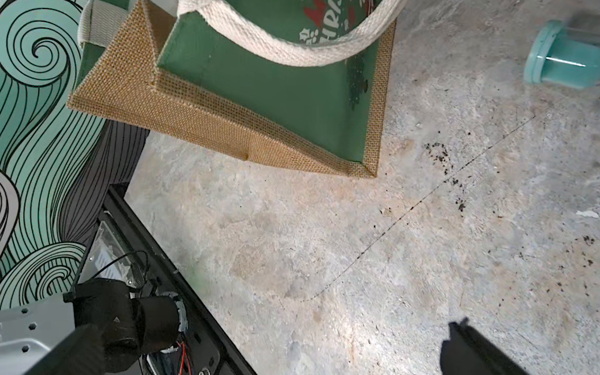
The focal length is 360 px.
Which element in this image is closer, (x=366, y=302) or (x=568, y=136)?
(x=568, y=136)

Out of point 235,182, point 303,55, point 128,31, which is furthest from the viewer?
point 235,182

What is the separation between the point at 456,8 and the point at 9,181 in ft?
2.229

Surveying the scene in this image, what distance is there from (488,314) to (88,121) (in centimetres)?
63.1

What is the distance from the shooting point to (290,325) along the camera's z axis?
401 millimetres

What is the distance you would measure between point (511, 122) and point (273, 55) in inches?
8.67

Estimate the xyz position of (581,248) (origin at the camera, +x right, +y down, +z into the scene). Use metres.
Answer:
(0.193, 0.037, 0.278)

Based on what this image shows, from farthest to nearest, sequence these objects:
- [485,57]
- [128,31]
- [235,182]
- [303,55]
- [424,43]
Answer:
[235,182], [424,43], [485,57], [128,31], [303,55]

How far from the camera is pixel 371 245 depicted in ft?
1.186

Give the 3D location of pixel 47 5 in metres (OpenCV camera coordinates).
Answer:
(-0.384, -0.258, 0.477)

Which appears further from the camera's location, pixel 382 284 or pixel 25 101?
pixel 25 101

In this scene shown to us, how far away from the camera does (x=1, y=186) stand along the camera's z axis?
54.0 centimetres

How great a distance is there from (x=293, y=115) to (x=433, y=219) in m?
0.157

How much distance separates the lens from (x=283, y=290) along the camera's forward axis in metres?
0.412

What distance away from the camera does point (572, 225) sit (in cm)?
28.2

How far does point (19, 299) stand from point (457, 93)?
0.791 m

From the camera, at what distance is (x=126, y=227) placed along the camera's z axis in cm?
60.6

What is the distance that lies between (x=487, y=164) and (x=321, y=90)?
14.8cm

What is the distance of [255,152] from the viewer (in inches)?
17.09

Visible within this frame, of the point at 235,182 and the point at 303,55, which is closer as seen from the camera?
the point at 303,55

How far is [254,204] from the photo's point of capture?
1.484 feet

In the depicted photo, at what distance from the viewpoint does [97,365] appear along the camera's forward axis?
0.323 feet

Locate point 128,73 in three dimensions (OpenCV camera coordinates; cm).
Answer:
(-12.8, -7.9, 24.7)
